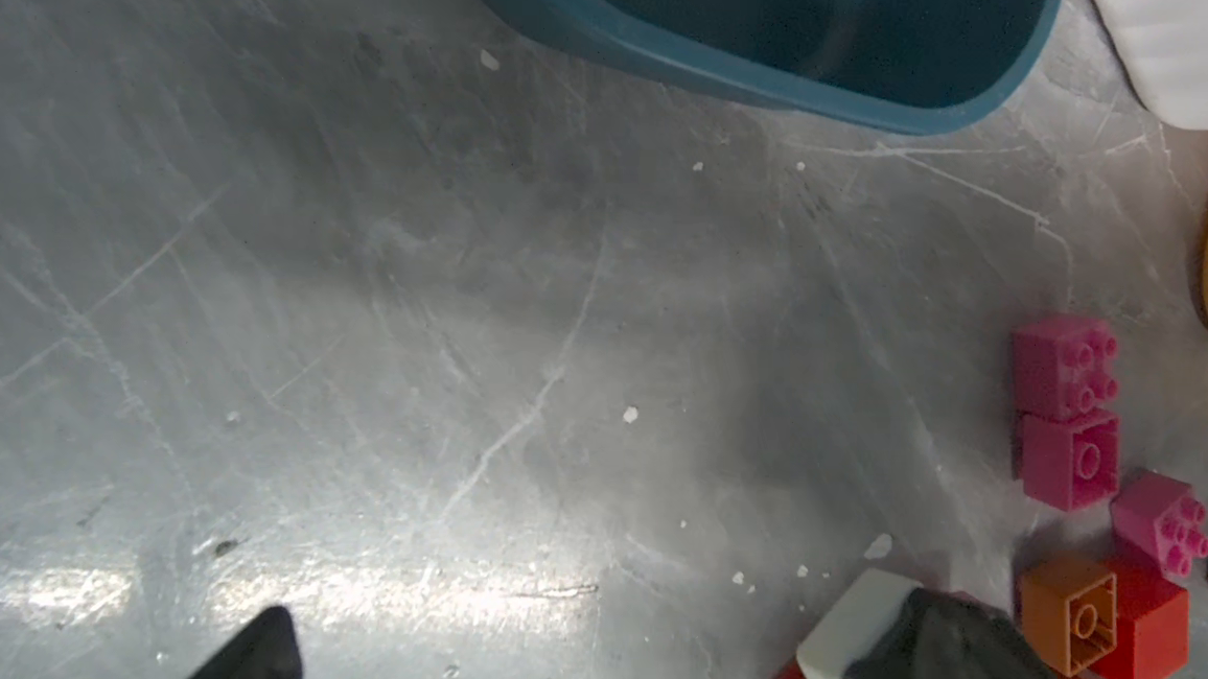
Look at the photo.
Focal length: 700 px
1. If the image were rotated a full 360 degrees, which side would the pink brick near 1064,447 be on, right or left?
right
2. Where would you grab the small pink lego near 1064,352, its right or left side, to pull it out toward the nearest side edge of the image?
right
